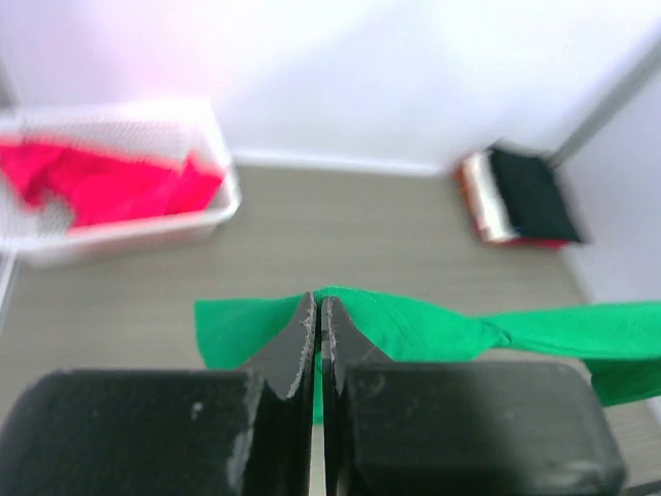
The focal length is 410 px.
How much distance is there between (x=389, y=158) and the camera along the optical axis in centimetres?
94.4

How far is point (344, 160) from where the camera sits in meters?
0.923

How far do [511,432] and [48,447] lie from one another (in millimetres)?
35

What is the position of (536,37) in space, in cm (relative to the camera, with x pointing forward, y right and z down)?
(74.6, 38.2, -39.5)

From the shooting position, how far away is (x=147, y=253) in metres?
0.682

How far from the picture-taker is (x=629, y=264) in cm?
86.4

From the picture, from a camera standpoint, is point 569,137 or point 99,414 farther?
point 569,137

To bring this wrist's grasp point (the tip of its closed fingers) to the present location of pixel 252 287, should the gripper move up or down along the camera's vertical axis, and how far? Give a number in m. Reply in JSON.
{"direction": "down", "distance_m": 0.046}

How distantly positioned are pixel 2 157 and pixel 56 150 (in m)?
0.073

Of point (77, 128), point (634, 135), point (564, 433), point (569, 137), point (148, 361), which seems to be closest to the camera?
point (564, 433)

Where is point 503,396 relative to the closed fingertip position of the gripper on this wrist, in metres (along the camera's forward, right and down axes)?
(-0.116, 0.018, -0.006)

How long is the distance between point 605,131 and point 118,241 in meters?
1.034

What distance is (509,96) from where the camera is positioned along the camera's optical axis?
85.3cm

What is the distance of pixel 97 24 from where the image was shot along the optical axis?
1.961 ft

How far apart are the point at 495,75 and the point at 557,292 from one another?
0.482 metres

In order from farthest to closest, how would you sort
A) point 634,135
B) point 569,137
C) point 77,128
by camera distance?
point 569,137
point 634,135
point 77,128

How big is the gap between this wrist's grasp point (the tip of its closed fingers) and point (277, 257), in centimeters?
60.4

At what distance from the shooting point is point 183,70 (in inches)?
26.81

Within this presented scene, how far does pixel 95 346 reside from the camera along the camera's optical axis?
1.892 ft

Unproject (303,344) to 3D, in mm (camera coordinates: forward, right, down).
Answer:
(94, -7, 22)

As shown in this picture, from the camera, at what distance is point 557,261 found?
0.948 m

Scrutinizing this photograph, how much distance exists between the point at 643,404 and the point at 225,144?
3.193 feet

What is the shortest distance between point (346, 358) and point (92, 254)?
26.06 inches

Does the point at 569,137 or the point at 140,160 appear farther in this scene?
the point at 569,137

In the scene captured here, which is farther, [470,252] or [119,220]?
[470,252]

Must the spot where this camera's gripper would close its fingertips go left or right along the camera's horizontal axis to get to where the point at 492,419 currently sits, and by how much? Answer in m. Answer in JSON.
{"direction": "right", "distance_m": 0.016}

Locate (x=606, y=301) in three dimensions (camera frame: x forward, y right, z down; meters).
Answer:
(0.913, 0.626, 0.116)
